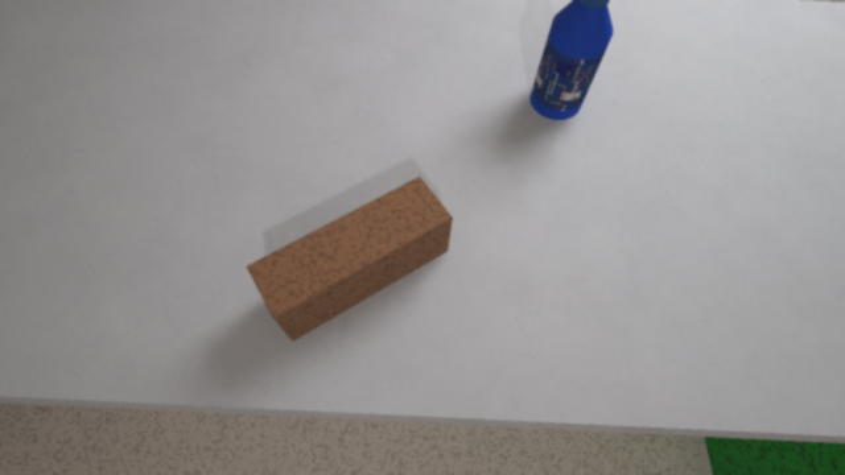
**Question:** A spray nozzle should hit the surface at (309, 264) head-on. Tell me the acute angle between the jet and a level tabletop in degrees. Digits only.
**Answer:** 90

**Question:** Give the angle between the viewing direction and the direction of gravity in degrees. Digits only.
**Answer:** 28

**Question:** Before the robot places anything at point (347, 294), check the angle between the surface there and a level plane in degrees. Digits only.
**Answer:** 90

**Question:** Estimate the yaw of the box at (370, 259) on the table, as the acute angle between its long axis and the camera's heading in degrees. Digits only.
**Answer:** 55

